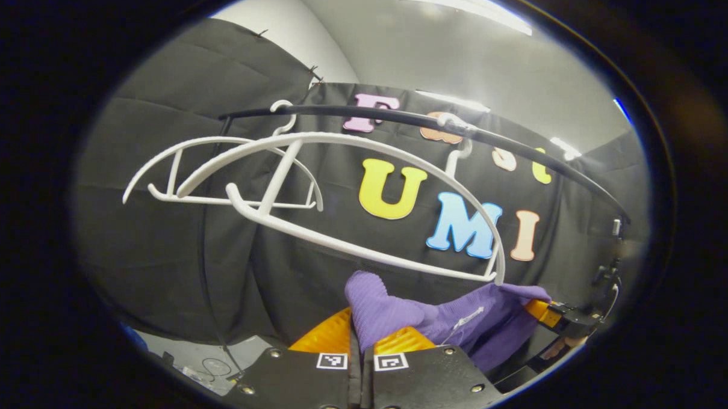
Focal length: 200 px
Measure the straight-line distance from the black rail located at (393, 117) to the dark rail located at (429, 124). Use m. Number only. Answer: 0.049
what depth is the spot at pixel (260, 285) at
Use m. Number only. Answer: 0.900
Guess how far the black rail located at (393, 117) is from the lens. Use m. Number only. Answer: 0.222
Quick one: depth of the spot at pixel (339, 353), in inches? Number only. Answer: 2.6
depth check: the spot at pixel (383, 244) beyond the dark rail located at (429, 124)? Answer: Yes.
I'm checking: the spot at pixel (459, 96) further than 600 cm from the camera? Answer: No.
